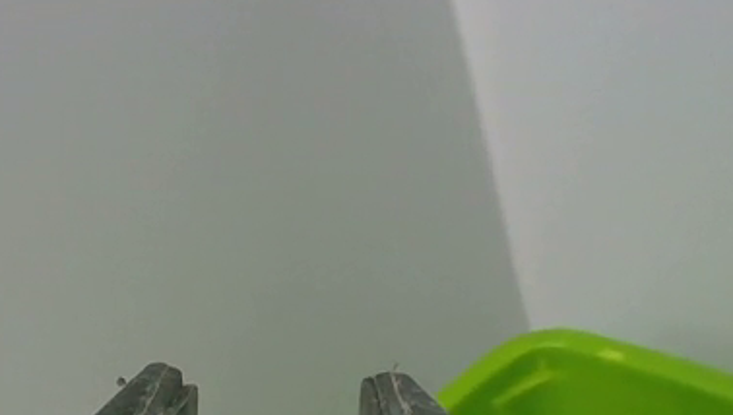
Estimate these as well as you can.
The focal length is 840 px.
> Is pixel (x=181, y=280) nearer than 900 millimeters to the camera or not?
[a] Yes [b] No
[a] Yes
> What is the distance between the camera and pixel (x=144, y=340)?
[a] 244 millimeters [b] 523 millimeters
[b] 523 millimeters
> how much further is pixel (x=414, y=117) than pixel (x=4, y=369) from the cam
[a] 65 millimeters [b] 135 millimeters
[b] 135 millimeters
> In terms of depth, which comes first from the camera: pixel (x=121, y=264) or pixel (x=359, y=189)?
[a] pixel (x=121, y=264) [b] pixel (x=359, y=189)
[a] pixel (x=121, y=264)
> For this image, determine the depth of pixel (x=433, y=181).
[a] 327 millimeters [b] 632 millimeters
[b] 632 millimeters
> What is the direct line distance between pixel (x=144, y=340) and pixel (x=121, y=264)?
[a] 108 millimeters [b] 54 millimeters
[b] 54 millimeters
